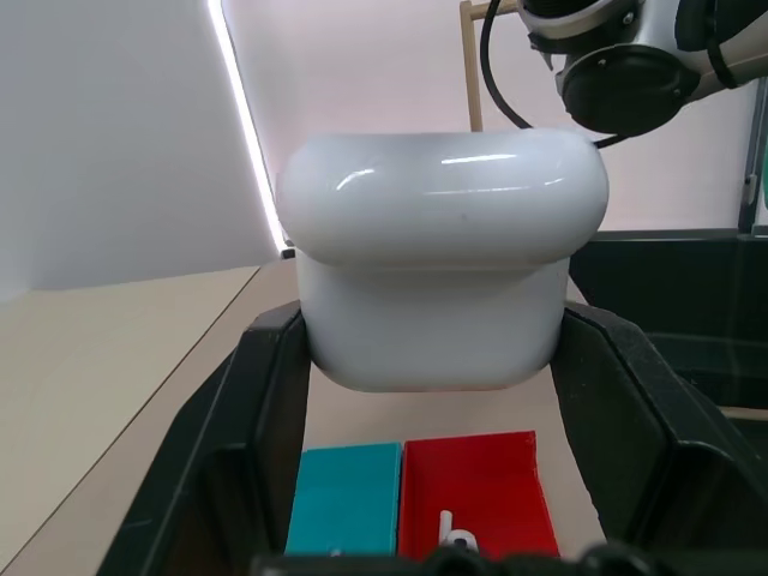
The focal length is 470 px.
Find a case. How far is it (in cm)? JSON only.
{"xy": [442, 258], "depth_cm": 7.4}
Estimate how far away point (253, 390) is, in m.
0.07
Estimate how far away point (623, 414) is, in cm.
6.7
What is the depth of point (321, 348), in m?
0.09
